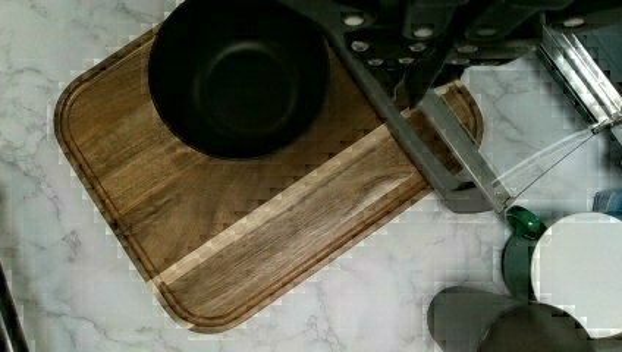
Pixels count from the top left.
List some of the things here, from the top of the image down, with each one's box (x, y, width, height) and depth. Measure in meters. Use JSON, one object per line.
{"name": "black bowl", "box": [148, 0, 181, 160], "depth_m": 0.485}
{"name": "wooden cutting board", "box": [54, 29, 429, 304], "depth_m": 0.474}
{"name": "green mug", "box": [502, 205, 45, 96], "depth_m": 0.436}
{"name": "white round lid", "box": [531, 213, 91, 124], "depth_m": 0.412}
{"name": "dark gray cup", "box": [427, 286, 169, 66], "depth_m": 0.392}

